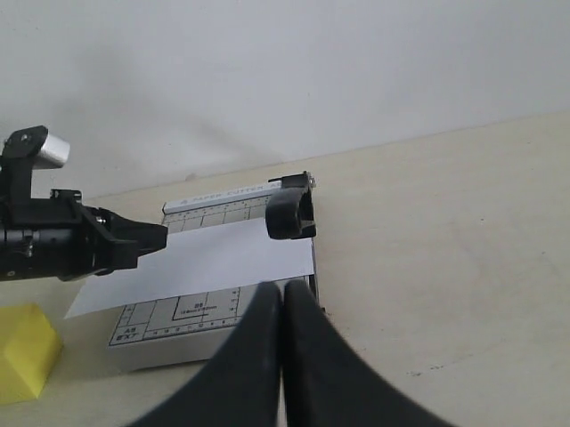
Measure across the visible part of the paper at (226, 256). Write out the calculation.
Real size: about 24.8 cm
Edge pixels: (87, 281), (311, 241)
Size in the image = sqrt((311 - 87)^2 + (281 - 241)^2) = 228 px
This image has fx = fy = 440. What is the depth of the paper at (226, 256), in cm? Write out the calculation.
Depth = focal length * real size / size in the image = 440 * 24.8 / 228 = 47.9 cm
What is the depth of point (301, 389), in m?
0.071
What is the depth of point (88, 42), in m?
0.595
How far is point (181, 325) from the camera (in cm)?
38.1
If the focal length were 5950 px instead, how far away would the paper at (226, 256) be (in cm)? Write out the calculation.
Depth = focal length * real size / size in the image = 5950 * 24.8 / 228 = 647.2 cm
